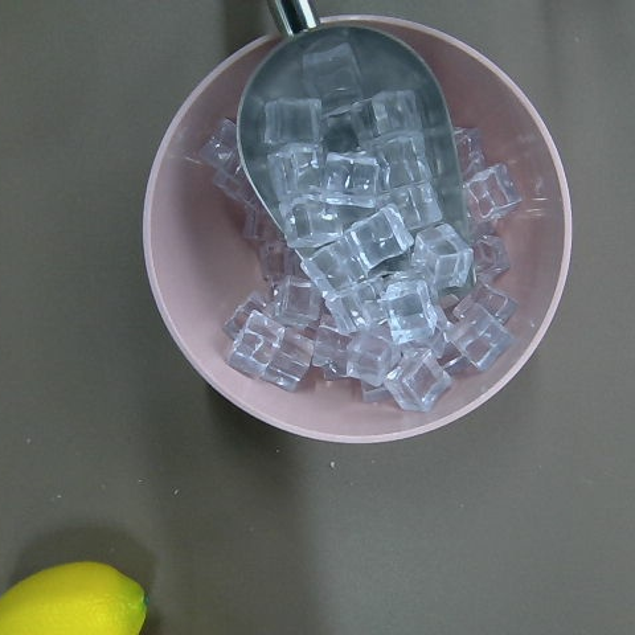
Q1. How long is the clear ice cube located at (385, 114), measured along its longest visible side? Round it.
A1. 0.03 m

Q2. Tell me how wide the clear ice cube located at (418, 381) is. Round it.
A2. 0.03 m

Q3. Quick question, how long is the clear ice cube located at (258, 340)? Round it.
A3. 0.03 m

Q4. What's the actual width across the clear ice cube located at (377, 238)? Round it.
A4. 0.03 m

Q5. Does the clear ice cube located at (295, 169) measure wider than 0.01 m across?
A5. yep

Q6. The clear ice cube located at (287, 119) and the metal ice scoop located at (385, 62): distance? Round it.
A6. 0.05 m

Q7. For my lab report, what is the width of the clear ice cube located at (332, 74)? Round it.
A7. 0.03 m

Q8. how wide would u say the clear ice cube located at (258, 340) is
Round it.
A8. 0.02 m

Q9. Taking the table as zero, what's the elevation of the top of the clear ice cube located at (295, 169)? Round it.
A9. 0.09 m

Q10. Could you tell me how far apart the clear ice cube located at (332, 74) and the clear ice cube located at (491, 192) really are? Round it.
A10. 0.10 m

